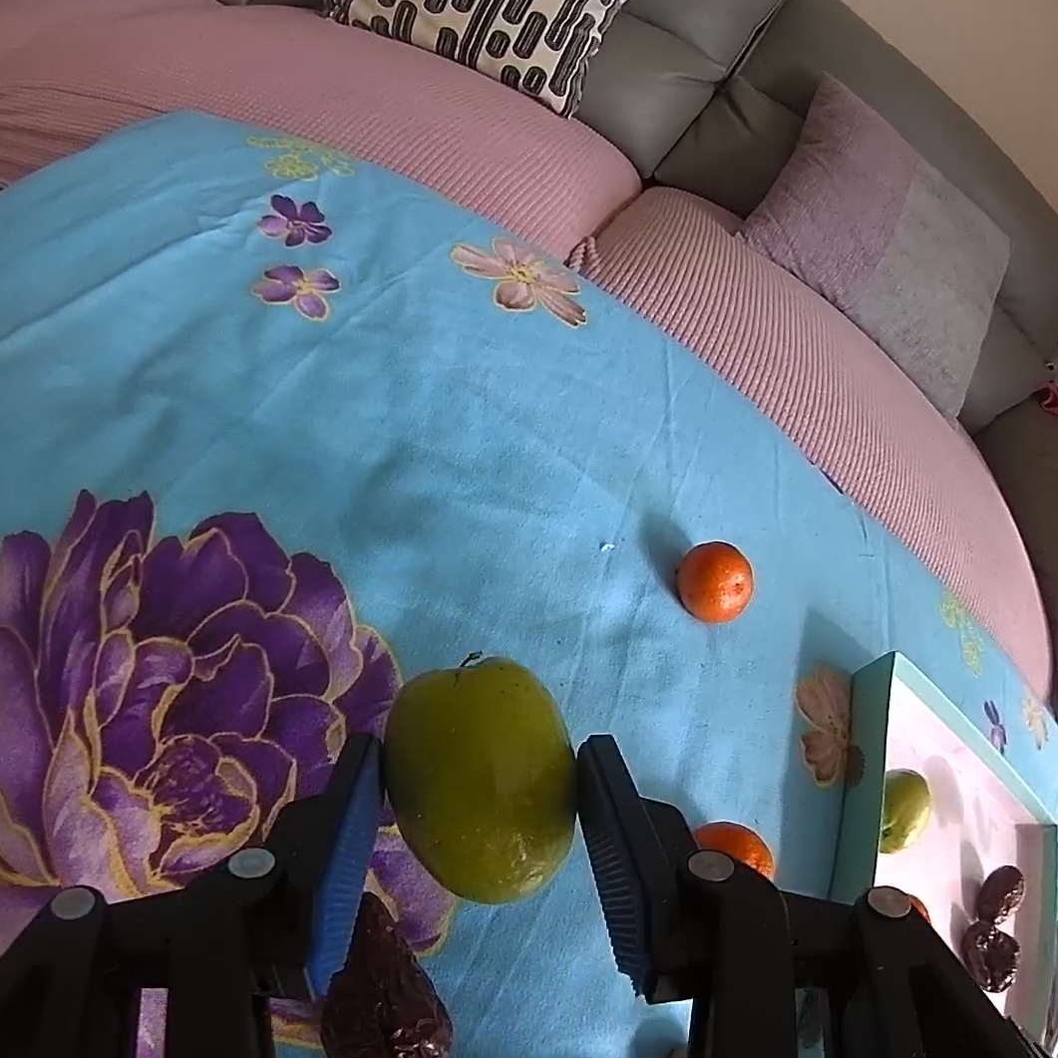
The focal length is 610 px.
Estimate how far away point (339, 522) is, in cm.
20.7
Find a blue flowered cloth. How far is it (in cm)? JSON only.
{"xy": [50, 565], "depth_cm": 15.4}
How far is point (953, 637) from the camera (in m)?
0.368
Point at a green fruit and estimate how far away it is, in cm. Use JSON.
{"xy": [482, 787], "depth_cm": 10.2}
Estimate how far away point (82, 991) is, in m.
0.047
